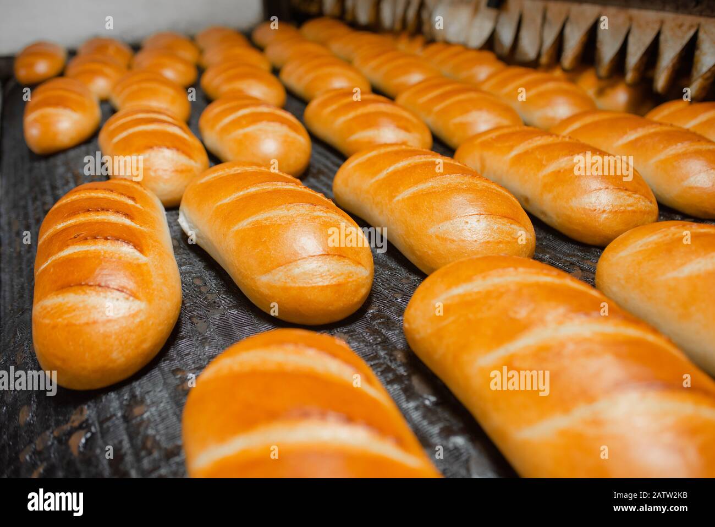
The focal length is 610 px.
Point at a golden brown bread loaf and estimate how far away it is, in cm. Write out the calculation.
Location: (295, 413)
Opposite edges: (188, 400), (413, 434)
Span in the image = √((413 - 188)² + (434 - 400)²) = 228 px
True span ≈ 10.5 cm
Distance = focal length · true span / span in the image = 610 · 10.5 / 228 = 28.1 cm
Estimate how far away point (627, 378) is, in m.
0.284
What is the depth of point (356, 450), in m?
0.268
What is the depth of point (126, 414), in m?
0.353
